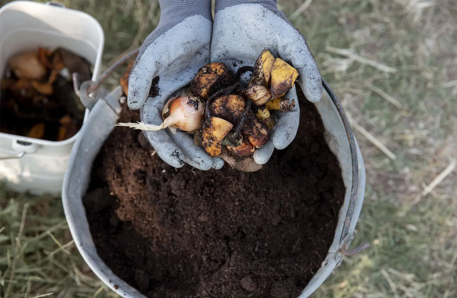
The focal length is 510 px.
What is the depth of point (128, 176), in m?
0.551
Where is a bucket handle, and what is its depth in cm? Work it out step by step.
Pixel: (354, 178)
Edges: (321, 76), (354, 253)
Size in pixels = √((354 - 321)² + (253 - 76)²) = 180 px
Physical size ≈ 16.7 cm
Distance = focal length · physical size / size in pixels = 510 · 16.7 / 180 = 47.3 cm
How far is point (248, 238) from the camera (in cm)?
52.9
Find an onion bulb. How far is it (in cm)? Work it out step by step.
Pixel: (177, 115)
Edges: (116, 125), (203, 109)
Size in pixels = √((203 - 116)² + (125 - 109)²) = 88 px
Physical size ≈ 8.1 cm
Distance = focal length · physical size / size in pixels = 510 · 8.1 / 88 = 46.9 cm
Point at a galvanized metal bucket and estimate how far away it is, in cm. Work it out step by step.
Pixel: (105, 128)
Edges: (61, 192), (363, 183)
Size in pixels = √((363 - 61)² + (192 - 183)²) = 302 px
Physical size ≈ 31.3 cm
Distance = focal length · physical size / size in pixels = 510 · 31.3 / 302 = 52.9 cm
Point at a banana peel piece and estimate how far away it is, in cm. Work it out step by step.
Pixel: (282, 78)
Edges: (279, 97), (285, 61)
Size in pixels = √((285 - 279)² + (97 - 61)²) = 36 px
Physical size ≈ 3.2 cm
Distance = focal length · physical size / size in pixels = 510 · 3.2 / 36 = 45.3 cm
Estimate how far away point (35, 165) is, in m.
0.599
